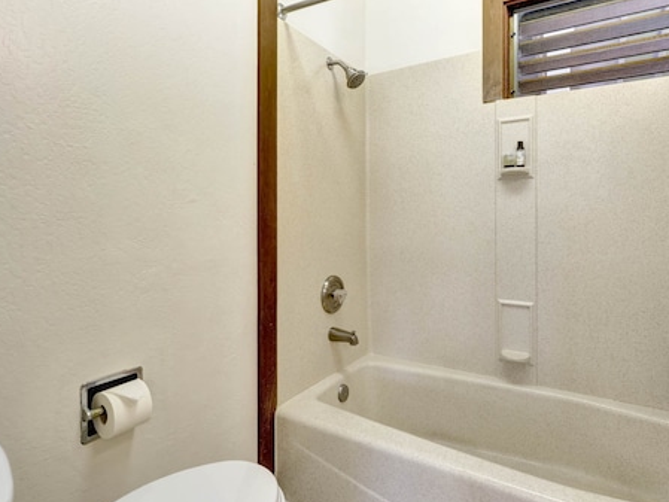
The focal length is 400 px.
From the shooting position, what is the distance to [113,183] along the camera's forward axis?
1.00 m

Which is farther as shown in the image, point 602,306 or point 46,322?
point 602,306

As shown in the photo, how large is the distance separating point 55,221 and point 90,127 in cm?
24

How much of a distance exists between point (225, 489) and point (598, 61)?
79.6 inches

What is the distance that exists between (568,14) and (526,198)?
0.79 metres

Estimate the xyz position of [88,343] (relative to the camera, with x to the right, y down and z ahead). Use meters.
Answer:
(-0.59, 0.23, 0.95)

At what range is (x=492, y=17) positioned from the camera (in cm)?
175

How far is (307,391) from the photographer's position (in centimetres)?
165

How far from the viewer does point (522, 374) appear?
5.64 feet

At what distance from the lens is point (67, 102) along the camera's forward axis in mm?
922

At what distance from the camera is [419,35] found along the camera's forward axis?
1924 millimetres

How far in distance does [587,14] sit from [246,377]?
1.98 metres

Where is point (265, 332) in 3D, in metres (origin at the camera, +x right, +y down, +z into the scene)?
(-0.25, 0.30, 1.44)

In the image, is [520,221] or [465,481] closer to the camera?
[465,481]

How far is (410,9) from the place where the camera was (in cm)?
195

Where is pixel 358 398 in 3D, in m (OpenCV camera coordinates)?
(0.11, 0.72, 1.90)

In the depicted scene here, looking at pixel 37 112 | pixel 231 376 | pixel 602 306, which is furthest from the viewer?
pixel 602 306

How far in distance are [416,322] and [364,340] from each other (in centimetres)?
30

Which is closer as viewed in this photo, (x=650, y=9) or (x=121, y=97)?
(x=121, y=97)

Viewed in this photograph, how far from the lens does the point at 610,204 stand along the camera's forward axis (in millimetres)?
1558

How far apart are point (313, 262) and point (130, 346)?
849mm

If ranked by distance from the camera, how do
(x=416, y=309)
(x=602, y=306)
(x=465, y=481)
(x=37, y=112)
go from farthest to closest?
(x=416, y=309), (x=602, y=306), (x=465, y=481), (x=37, y=112)

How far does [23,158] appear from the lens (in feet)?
2.79
